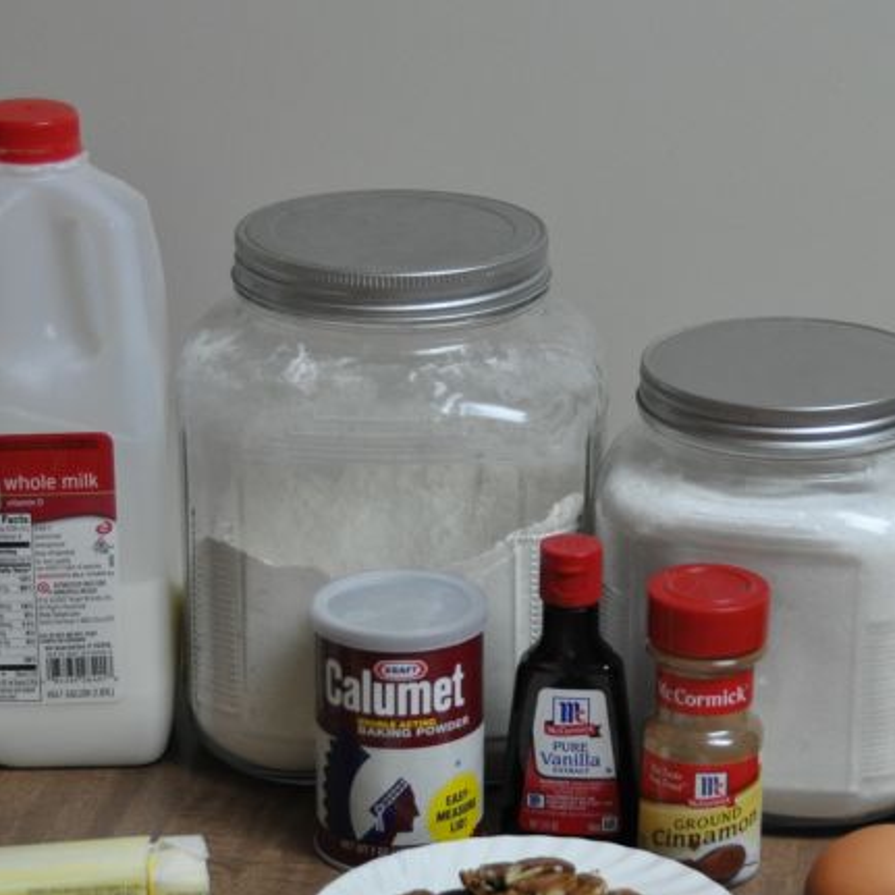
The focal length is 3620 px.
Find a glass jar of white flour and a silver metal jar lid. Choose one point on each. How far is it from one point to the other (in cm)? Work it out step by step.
Glass jar of white flour: at (372, 441), depth ≈ 133.2 cm
Silver metal jar lid: at (391, 256), depth ≈ 133.7 cm
Difference in the image plane ≈ 6.9 cm
Depth difference = 133.7 - 133.2 = 0.5 cm
Total distance = √(difference in the image plane² + depth difference²) = √(6.9² + 0.5²) = 6.9 cm
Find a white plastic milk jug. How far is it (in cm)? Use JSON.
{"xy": [46, 437], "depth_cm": 134.0}
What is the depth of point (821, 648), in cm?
131.3
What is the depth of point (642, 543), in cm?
131.6
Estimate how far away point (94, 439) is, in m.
1.344
